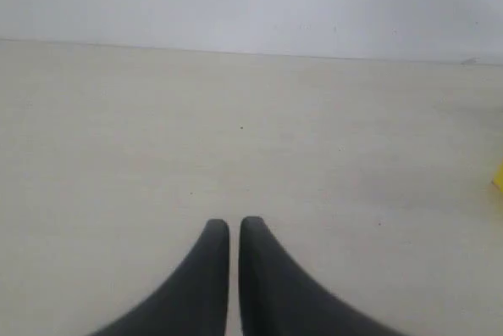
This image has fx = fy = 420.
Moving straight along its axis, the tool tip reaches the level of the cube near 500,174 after 287 millimetres.
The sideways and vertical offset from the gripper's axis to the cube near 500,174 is 265 millimetres to the right and 97 millimetres down.
